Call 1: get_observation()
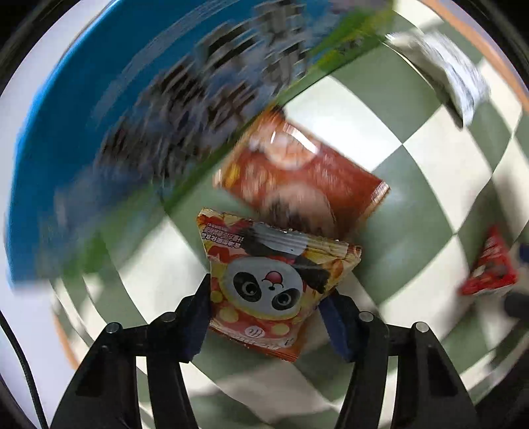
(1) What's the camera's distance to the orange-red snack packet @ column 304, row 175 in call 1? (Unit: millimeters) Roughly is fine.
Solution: 107
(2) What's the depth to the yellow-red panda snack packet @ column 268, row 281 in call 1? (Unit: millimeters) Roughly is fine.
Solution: 85
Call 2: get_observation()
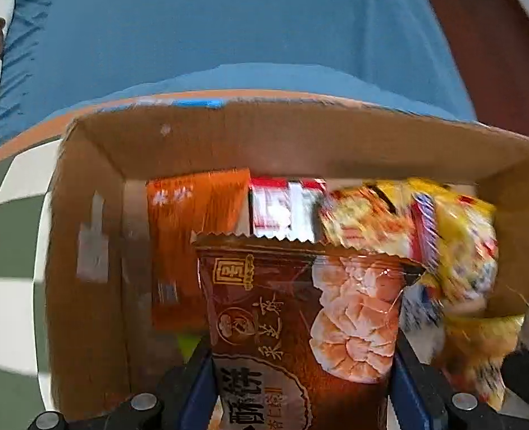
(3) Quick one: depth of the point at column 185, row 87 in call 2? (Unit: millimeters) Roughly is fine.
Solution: 327
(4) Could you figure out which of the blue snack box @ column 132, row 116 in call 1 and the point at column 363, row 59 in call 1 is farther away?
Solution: point at column 363, row 59 in call 1
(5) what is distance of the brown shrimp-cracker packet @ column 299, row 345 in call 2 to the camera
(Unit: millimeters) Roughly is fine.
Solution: 88
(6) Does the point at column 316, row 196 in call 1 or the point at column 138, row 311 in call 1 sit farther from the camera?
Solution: point at column 138, row 311 in call 1
